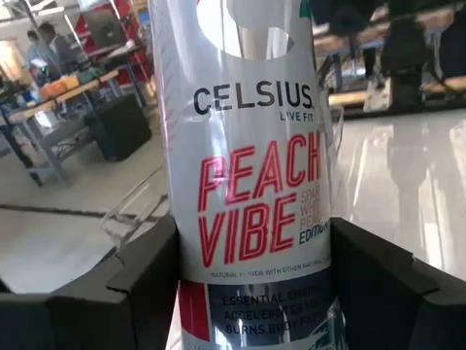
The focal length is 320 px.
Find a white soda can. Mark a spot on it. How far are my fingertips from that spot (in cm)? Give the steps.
Where the fingertips would meet: at (259, 233), depth ~ 11.0 cm
White soda can: at (240, 103), depth ~ 8.3 cm
Forward = object depth - fingertip depth = 8.3 - 11.0 = -2.7 cm
Right of the fingertips ~ -0.8 cm
Down from the fingertips ~ -3.9 cm
Distance = sqrt(forward**2 + right**2 + down**2) = sqrt((-2.7)**2 + (-0.8)**2 + (-3.9)**2) = 4.8 cm
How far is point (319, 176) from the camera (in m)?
0.090
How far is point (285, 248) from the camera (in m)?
0.082
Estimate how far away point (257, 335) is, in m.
0.081
